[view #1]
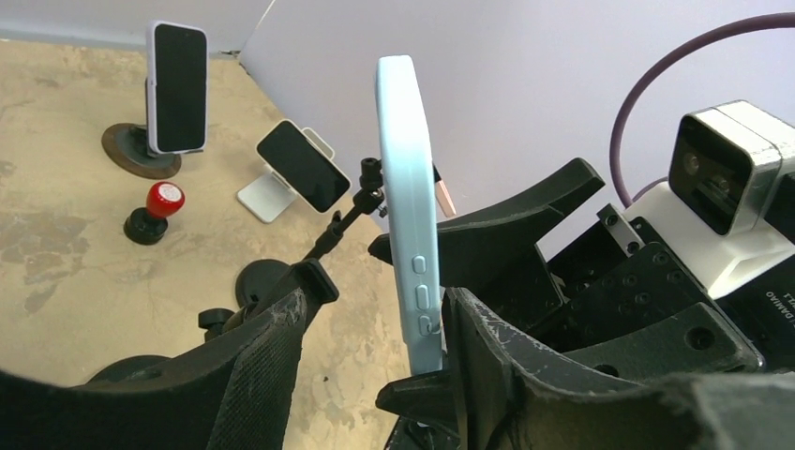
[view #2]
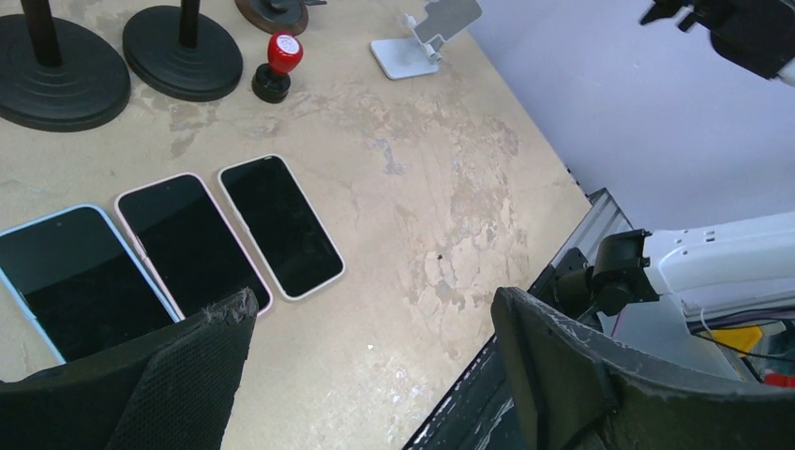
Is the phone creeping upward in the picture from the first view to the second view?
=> no
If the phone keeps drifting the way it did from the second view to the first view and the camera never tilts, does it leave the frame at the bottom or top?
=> top
